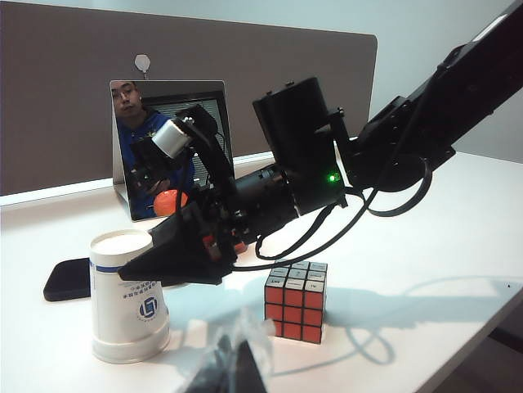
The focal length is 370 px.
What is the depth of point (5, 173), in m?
0.658
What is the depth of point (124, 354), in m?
0.333
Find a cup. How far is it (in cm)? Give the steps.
Pixel: (129, 299)
Edges: (127, 230), (132, 362)
Size in the image = √((132 − 127)² + (362 − 230)²) = 132 px
Physical size ≈ 11.9 cm
Distance = focal length × physical size ÷ size in the image = 370 × 11.9 ÷ 132 = 33.4 cm
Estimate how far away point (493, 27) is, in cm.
26.2
